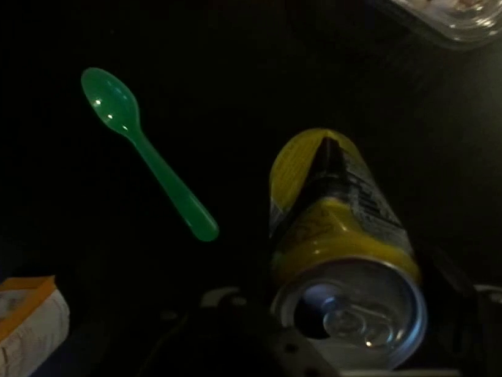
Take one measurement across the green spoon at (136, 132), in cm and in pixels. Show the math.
True size ≈ 16.3 cm
Edge pixels: (88, 68), (215, 238)
Size in the image = √((215 - 88)² + (238 - 68)²) = 212 px
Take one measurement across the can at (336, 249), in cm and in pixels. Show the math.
True size ≈ 4.8 cm
Edge pixels: (273, 251), (411, 247)
Size in the image = √((411 - 273)² + (251 - 247)²) = 138 px
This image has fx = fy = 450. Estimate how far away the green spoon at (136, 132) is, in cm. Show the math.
Distance from the camera = focal length × true size / size in the image = 450 × 16.3 / 212 = 34.6 cm
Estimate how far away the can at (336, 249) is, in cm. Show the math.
Distance from the camera = focal length × true size / size in the image = 450 × 4.8 / 138 = 15.7 cm
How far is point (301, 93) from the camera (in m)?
0.330
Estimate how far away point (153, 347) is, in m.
0.103
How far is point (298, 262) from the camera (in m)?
0.148
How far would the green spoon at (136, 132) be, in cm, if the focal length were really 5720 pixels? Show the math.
Distance from the camera = focal length × true size / size in the image = 5720 × 16.3 / 212 = 439.8 cm
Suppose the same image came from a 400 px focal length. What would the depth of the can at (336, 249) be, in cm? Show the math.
Distance from the camera = focal length × true size / size in the image = 400 × 4.8 / 138 = 13.9 cm
